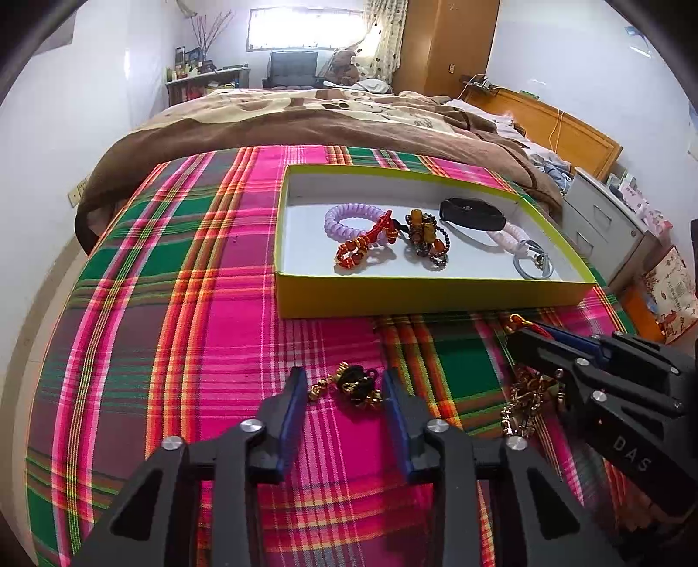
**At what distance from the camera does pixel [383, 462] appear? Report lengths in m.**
0.106 metres from the camera.

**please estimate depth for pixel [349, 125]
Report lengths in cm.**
The depth is 66.8 centimetres.

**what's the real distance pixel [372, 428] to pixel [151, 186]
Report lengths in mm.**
Roughly 345 millimetres in a straight line.

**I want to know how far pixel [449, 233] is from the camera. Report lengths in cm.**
22.6 centimetres or so.

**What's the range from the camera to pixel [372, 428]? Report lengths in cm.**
11.6 centimetres from the camera.

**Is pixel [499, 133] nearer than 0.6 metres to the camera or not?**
no

